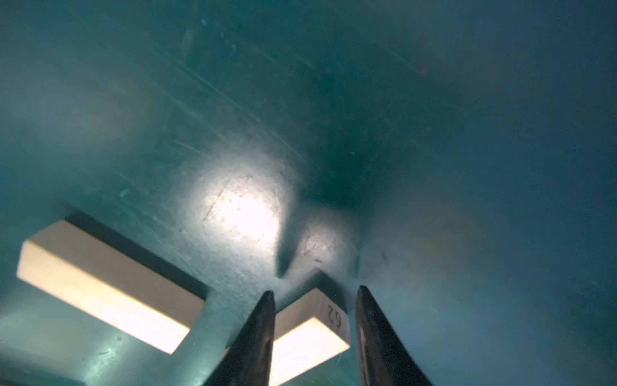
**How much extra depth does point (275, 369) have over point (339, 41) in inches? Answer in JSON.**
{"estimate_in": 1.5}

**Please estimate how far point (534, 279) lies from point (311, 125). Answer in inches. Answer in JSON.**
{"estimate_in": 4.5}

**Which has more distance from the camera: point (220, 294) or the tabletop near (334, 100)? Answer in JSON.**
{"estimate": "point (220, 294)"}

**What depth does the camera see point (311, 125) at in inches? Answer in JSON.**
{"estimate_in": 3.0}

**Which object has the greater depth, point (534, 279) or point (318, 63)? Answer in JSON.**
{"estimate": "point (534, 279)"}

